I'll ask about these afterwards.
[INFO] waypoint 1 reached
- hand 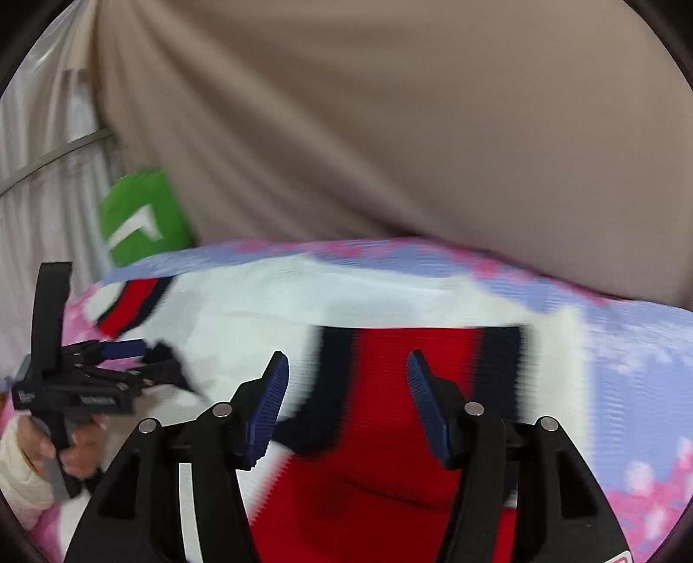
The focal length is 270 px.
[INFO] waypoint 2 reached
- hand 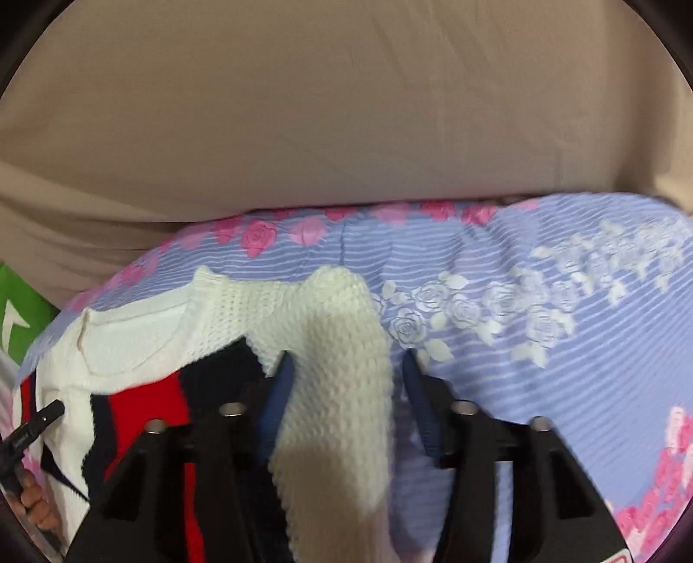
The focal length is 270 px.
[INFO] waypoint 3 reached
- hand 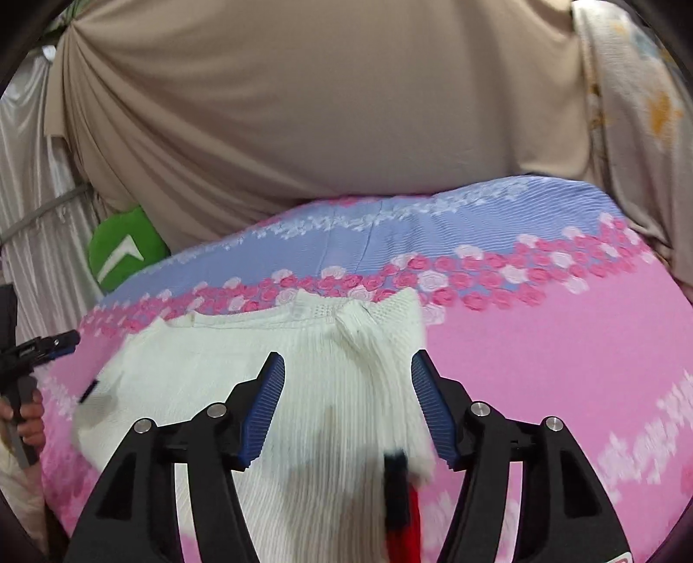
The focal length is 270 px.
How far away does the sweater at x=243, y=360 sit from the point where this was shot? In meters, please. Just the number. 0.238
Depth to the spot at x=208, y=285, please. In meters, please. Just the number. 0.465
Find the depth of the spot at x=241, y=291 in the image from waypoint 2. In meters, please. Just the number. 0.163
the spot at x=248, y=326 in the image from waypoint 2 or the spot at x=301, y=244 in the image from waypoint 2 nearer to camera spot at x=248, y=326 in the image from waypoint 2
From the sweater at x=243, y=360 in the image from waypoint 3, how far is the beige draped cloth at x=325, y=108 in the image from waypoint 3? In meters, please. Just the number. 0.447
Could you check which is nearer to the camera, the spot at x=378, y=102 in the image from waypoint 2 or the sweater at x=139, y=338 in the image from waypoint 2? spot at x=378, y=102 in the image from waypoint 2
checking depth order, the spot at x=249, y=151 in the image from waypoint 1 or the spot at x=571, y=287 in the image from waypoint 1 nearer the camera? spot at x=571, y=287 in the image from waypoint 1
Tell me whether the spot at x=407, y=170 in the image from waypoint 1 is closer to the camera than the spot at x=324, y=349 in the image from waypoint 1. No.
